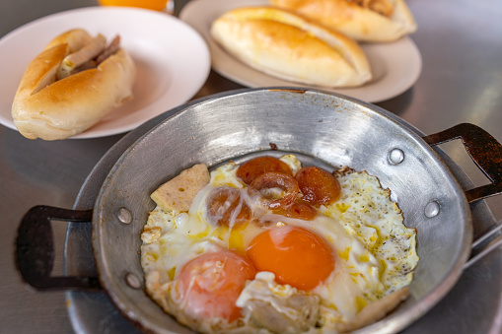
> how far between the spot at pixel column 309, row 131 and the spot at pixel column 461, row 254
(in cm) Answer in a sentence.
The segment joining the spot at pixel column 309, row 131 and the spot at pixel column 461, row 254 has a length of 11.6 centimetres.
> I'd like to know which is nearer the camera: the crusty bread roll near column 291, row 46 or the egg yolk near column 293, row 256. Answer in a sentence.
Between the crusty bread roll near column 291, row 46 and the egg yolk near column 293, row 256, the one more in the foreground is the egg yolk.
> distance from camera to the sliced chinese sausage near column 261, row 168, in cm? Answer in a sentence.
Measured from the camera, the sliced chinese sausage near column 261, row 168 is 27.2 centimetres away.
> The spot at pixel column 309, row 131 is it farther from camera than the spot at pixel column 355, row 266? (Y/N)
Y
